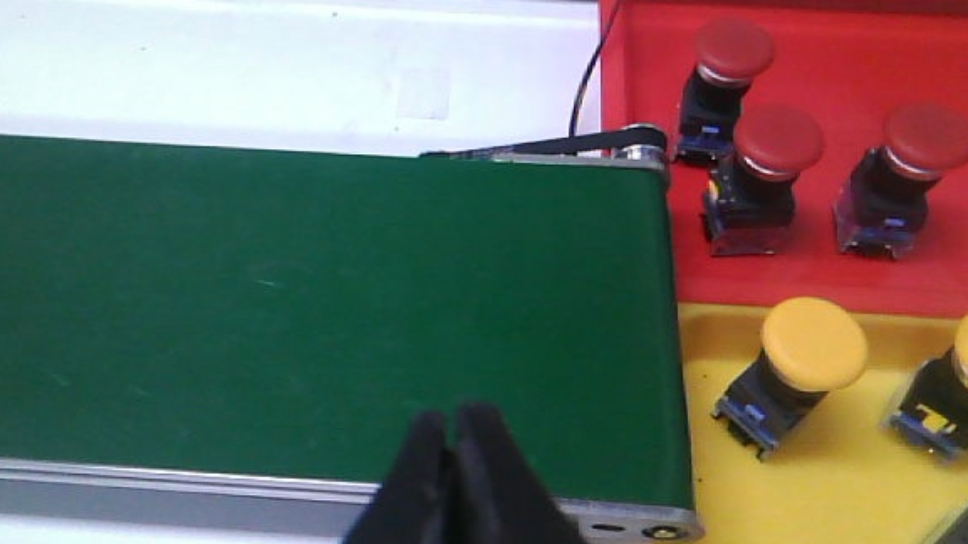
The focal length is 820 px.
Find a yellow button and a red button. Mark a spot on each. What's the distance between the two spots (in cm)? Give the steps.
Yellow button: at (814, 343), depth ≈ 30.7 cm
Red button: at (737, 49), depth ≈ 39.3 cm
Gap across the image ≈ 12.9 cm
Depth gap = 39.3 - 30.7 = 8.6 cm
Straight-line distance = √(gap across the image² + depth gap²) = √(12.9² + 8.6²) = 15.5 cm
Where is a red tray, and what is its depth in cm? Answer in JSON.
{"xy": [878, 31], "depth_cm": 50.6}
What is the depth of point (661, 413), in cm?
30.2
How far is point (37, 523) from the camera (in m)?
0.353
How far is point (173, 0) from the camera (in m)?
0.534
